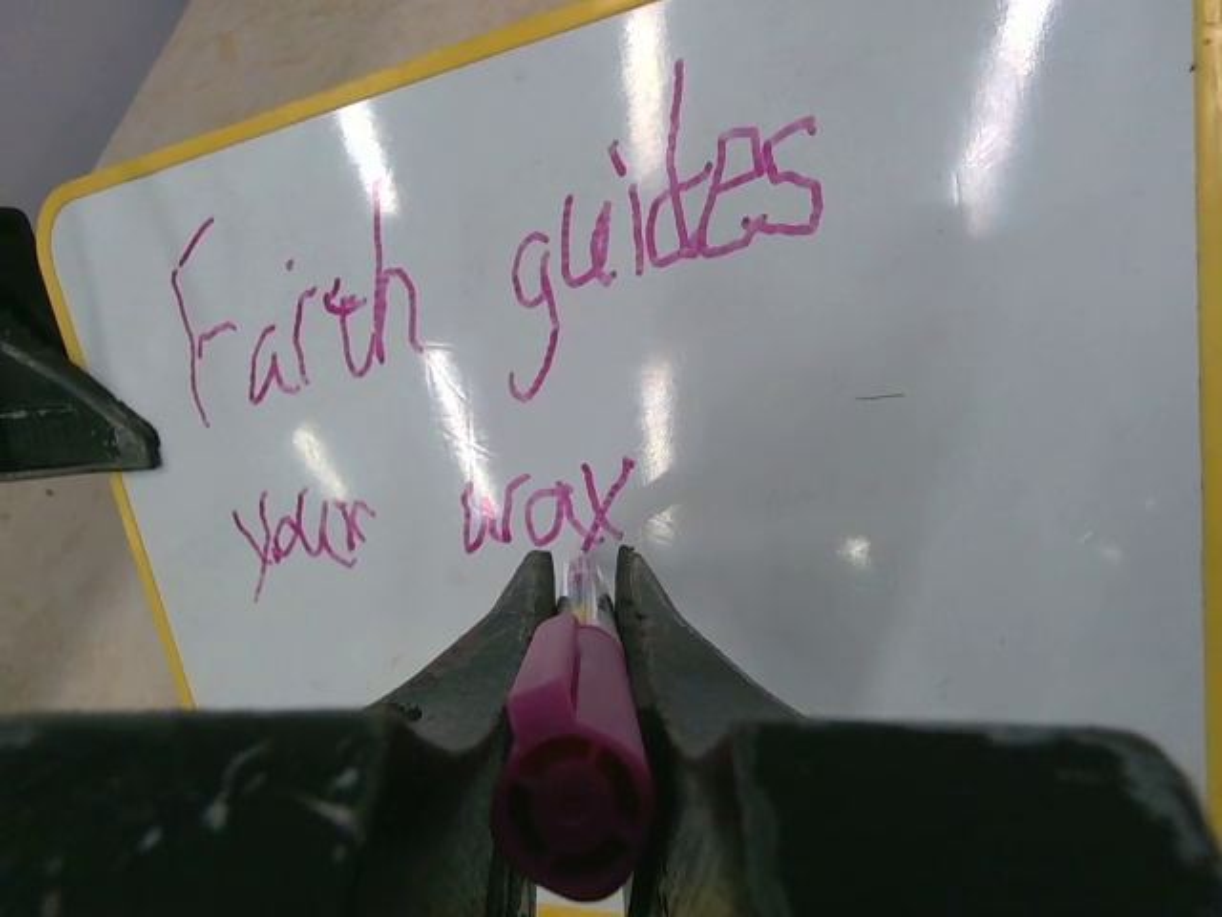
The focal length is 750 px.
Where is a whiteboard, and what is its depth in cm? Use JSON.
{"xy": [881, 402], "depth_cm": 18.2}
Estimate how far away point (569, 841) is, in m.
0.073
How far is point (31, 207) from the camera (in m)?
0.667
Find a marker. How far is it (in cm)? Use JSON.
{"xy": [575, 791], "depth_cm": 7.1}
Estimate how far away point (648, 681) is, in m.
0.086
